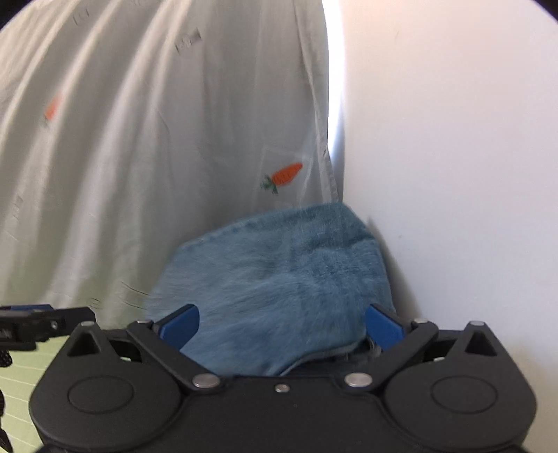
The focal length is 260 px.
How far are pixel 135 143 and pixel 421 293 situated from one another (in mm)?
395

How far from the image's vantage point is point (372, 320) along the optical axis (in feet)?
0.376

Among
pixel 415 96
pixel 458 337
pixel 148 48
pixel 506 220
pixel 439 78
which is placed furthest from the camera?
pixel 148 48

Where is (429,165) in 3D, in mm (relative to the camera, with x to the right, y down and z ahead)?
(136, -68, 209)

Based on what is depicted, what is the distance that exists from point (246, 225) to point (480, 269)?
29.5cm

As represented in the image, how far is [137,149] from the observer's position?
29.9 cm

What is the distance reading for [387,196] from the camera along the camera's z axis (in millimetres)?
285

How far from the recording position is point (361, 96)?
0.976 feet

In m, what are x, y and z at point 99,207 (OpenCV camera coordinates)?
(-0.261, -0.044, 0.300)

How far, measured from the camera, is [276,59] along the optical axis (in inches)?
12.29

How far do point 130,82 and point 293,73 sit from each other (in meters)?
0.240

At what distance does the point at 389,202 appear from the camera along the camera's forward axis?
0.928 ft

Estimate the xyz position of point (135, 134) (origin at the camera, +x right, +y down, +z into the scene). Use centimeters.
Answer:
(-20.4, -14.3, 29.3)

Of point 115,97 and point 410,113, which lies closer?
point 410,113

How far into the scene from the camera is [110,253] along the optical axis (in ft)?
1.056

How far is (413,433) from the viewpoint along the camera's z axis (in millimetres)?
35

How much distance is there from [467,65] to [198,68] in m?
0.334

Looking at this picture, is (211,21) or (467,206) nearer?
(467,206)

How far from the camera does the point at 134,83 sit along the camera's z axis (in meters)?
0.278

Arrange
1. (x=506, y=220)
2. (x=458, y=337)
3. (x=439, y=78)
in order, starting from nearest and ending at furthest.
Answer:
(x=458, y=337) < (x=506, y=220) < (x=439, y=78)

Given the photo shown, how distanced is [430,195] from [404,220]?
5.1 centimetres

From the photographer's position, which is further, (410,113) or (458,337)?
(410,113)

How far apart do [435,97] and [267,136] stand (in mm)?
239
